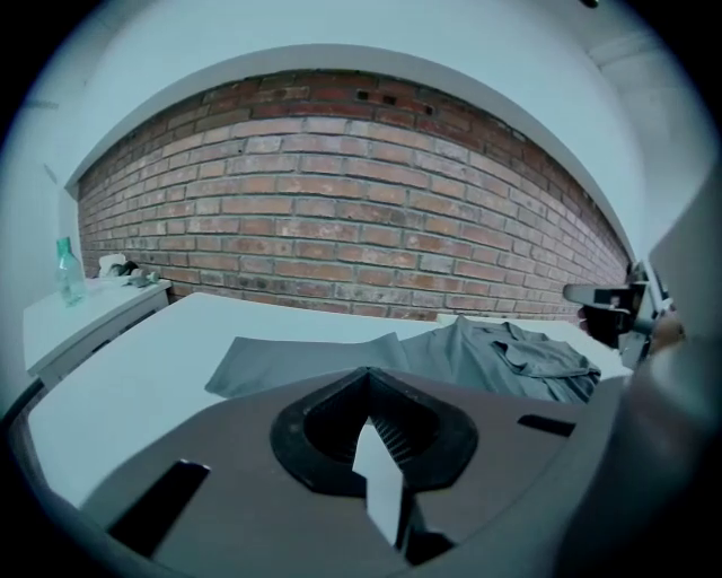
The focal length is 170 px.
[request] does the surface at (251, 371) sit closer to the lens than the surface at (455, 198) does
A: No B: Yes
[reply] B: Yes
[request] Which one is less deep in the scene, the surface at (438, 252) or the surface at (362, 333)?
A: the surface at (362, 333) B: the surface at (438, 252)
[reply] A: the surface at (362, 333)
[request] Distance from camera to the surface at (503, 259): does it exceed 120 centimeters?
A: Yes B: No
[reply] B: No
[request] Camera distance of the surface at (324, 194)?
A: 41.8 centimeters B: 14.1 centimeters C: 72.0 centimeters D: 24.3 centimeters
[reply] A: 41.8 centimeters
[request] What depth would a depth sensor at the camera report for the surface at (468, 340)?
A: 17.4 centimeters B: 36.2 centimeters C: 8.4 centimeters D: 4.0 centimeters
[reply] B: 36.2 centimeters
